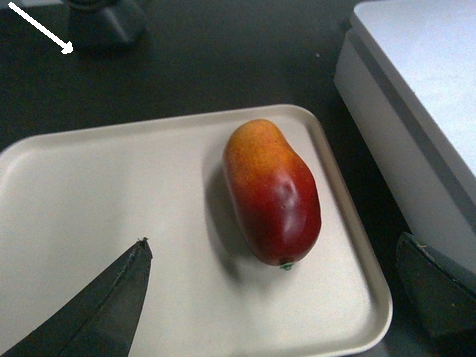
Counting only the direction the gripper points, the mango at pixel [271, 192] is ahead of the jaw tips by 3.3 inches.
